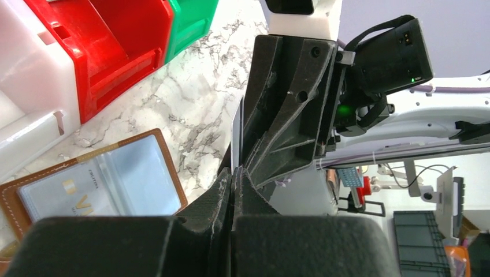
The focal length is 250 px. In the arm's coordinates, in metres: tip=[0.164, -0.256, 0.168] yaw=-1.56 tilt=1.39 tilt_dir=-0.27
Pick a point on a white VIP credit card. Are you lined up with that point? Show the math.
White VIP credit card: pixel (70, 193)
Going straight down, the gripper lands at: (99, 194)
Gap right in the picture ≈ -0.025 m
Gap up in the picture ≈ -0.004 m
Picture right, in the arm's axes = (cos(yaw), sin(yaw)) = (cos(-1.56), sin(-1.56)) = (0.011, -1.000)
Picture up, in the arm's axes = (-sin(yaw), cos(yaw)) = (1.000, 0.011)
Move = gap right * picture right + gap up * picture up = -0.025 * (0.011, -1.000) + (-0.004) * (1.000, 0.011) = (-0.004, 0.025) m
New position = tip + move = (0.164, -0.256) + (-0.004, 0.025) = (0.160, -0.231) m
Length of the move = sqrt((-0.004)^2 + 0.025^2) = 0.025 m
Lined up (within 0.02 m)? 0.025 >= 0.02, so no
